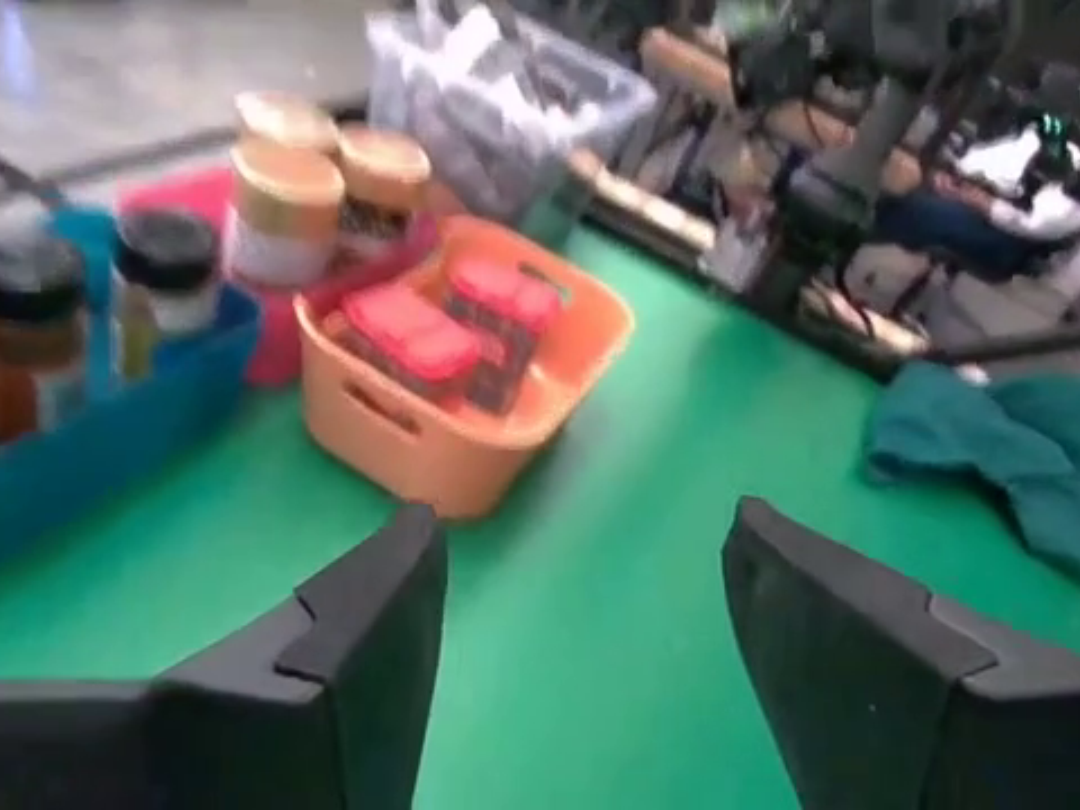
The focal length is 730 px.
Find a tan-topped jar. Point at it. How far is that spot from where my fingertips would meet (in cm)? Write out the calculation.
Where the fingertips would meet: at (582, 540), depth ≈ 11.0 cm
Tan-topped jar: at (286, 205), depth ≈ 38.6 cm
Forward = object depth - fingertip depth = 38.6 - 11.0 = 27.6 cm
Right of the fingertips ≈ -13.1 cm
Down from the fingertips ≈ -12.9 cm
Total distance = √(forward² + right² + down²) = √(27.6² + (-13.1)² + (-12.9)²) = 33.2 cm
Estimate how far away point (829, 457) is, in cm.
59.1
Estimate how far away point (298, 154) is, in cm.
42.0
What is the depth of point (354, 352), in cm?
37.8
